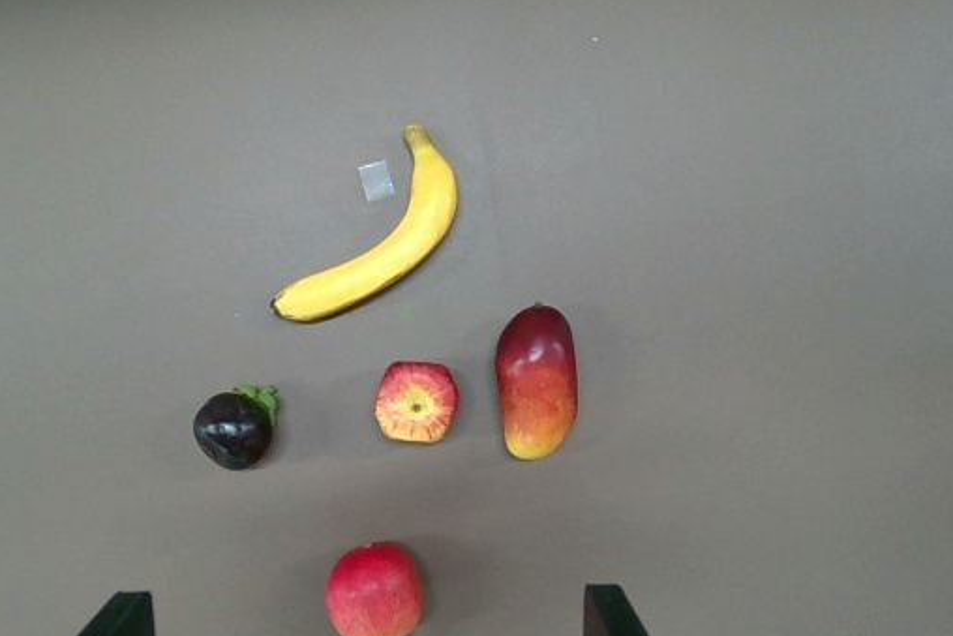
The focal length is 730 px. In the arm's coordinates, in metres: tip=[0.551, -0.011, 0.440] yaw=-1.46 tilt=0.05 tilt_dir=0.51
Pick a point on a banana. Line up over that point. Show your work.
Banana: at (316, 297)
Going straight down, the gripper lands at: (418, 389)
Offset right in the image ≈ -0.081 m
Offset up in the image ≈ 0.071 m
Image right, in the arm's axes = (cos(yaw), sin(yaw)) = (cos(-1.46), sin(-1.46)) = (0.111, -0.994)
Image up, in the arm's axes = (-sin(yaw), cos(yaw)) = (0.994, 0.111)
Move = offset right × image right + offset up × image up = -0.081 × (0.111, -0.994) + 0.071 × (0.994, 0.111) = (0.062, 0.088) m
Goal = tip + move = (0.551, -0.011) + (0.062, 0.088) = (0.613, 0.077) m
Length of the move = √(0.062² + 0.088²) = 0.108 m
Lined up before moving (within 0.02 m)? 0.108 ≥ 0.02, so no
